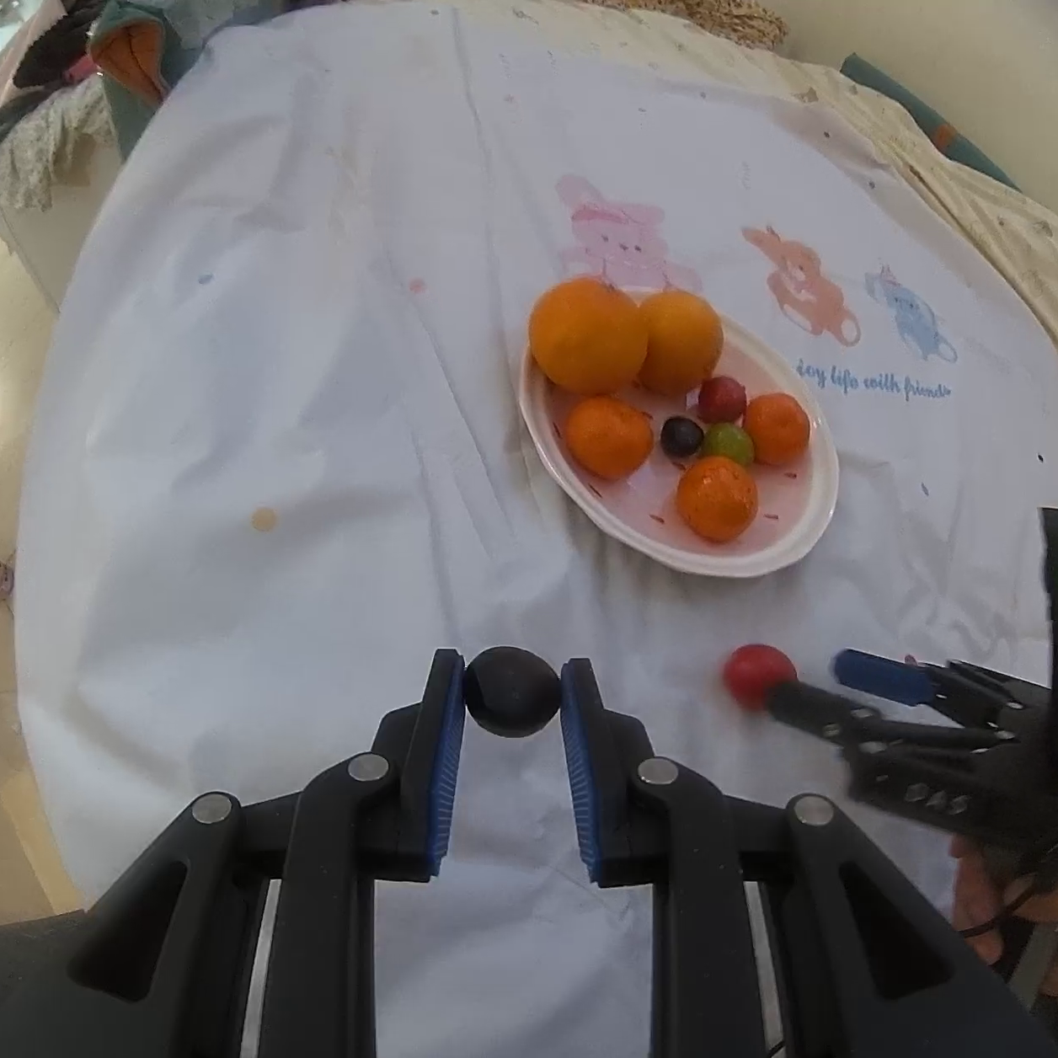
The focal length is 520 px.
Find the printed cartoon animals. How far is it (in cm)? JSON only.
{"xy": [809, 279], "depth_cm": 36.3}
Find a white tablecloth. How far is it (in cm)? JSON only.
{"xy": [304, 405], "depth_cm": 22.6}
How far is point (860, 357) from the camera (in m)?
0.338
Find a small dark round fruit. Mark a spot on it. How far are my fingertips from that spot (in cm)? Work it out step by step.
Where the fingertips would meet: pixel (508, 675), depth ≈ 13.1 cm
Small dark round fruit: pixel (513, 692), depth ≈ 11.1 cm
Ahead = object depth − fingertip depth = 11.1 − 13.1 = -2.0 cm
Right of the fingertips ≈ 0.1 cm
Down from the fingertips ≈ -0.1 cm
Straight-line distance = √(ahead² + right² + down²) = √((-2.0)² + 0.1² + (-0.1)²) = 2.0 cm
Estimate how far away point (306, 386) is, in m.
0.231
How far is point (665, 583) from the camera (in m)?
0.249
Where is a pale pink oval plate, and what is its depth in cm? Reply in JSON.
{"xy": [785, 555], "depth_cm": 24.1}
